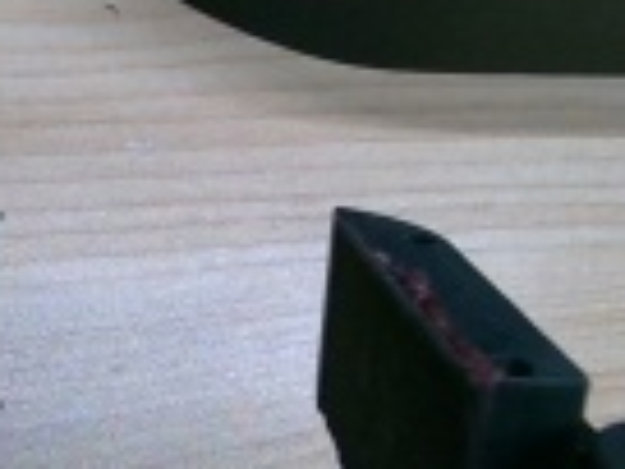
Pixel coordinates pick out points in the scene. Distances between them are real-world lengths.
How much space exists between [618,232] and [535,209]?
0.057 ft

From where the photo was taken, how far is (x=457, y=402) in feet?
0.261

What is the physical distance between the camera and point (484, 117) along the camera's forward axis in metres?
0.206

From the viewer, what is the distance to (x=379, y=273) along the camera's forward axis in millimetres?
93

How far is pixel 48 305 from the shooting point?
0.458 ft

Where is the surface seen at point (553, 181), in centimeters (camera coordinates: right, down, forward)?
(4.4, -1.0, 20.5)

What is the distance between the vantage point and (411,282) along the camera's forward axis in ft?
0.300

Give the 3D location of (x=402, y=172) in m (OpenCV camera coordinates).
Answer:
(0.015, -0.011, 0.188)

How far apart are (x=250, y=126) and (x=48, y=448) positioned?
0.236 ft

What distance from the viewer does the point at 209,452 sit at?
0.139m

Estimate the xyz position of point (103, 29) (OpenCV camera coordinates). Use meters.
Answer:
(-0.037, -0.036, 0.174)

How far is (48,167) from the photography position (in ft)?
0.501

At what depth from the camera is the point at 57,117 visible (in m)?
0.159

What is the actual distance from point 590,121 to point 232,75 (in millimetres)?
79

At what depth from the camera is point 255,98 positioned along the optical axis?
18.2 cm
